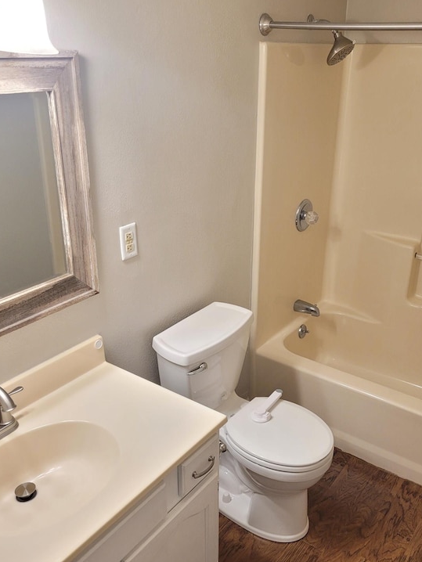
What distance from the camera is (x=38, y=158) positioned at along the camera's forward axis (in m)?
1.43

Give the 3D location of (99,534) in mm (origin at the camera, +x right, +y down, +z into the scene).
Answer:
(-238, 544, 1165)

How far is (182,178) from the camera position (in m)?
1.87

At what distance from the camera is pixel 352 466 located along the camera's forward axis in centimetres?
236

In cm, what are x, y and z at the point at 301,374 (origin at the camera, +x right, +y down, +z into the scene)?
(40, 41, 240)

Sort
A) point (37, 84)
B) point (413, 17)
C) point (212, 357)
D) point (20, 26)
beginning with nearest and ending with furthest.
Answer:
point (20, 26)
point (37, 84)
point (212, 357)
point (413, 17)

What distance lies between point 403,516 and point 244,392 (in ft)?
2.76

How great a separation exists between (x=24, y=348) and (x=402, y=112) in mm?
1984

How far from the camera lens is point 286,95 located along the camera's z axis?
221cm

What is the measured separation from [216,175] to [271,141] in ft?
1.12

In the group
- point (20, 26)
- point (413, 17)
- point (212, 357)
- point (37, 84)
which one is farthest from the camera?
point (413, 17)

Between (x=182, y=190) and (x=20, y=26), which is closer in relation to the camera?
(x=20, y=26)

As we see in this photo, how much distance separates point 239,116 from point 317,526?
5.20ft

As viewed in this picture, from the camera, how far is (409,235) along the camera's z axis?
8.81ft

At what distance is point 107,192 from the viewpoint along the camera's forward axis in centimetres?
161

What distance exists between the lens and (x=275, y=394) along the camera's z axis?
2.08m

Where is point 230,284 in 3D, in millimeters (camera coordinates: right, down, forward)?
(81, 15, 2263)

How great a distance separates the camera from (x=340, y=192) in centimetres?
283

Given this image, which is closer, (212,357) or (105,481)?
(105,481)

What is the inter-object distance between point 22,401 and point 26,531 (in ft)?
1.44

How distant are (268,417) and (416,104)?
156 cm

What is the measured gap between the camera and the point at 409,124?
2531 millimetres

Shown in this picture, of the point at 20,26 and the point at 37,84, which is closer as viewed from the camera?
the point at 20,26
